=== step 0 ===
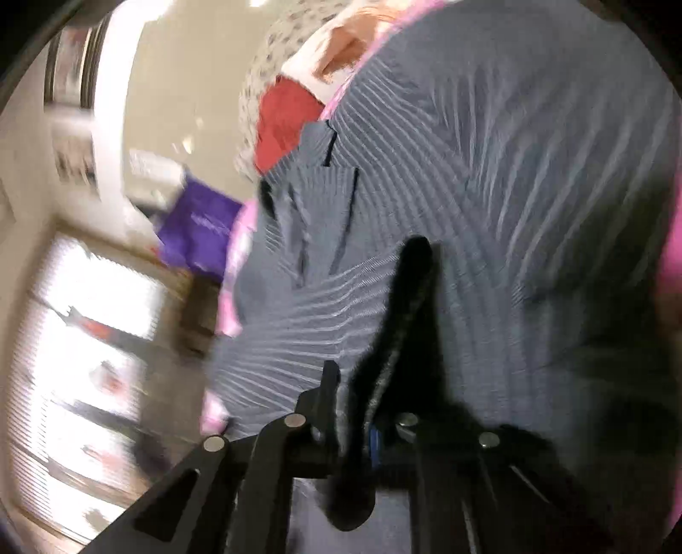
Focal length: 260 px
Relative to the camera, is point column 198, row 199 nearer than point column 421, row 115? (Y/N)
N.
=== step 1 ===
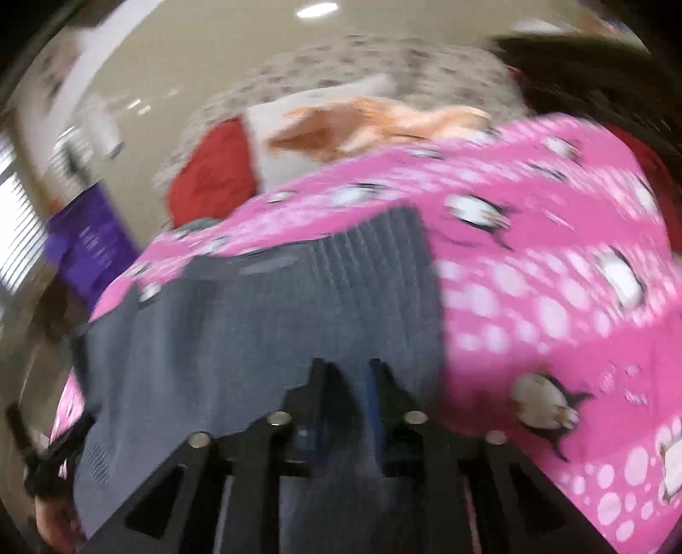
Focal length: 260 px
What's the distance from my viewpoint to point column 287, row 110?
Roughly 20.7 inches.
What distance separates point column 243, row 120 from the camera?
Roughly 23.7 inches.
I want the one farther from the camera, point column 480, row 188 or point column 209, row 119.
Point column 209, row 119.
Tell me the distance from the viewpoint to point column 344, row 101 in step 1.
Roughly 16.5 inches.
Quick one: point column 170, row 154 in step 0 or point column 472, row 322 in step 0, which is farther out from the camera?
Point column 170, row 154 in step 0.
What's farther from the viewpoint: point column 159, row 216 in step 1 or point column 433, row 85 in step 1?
Point column 159, row 216 in step 1.
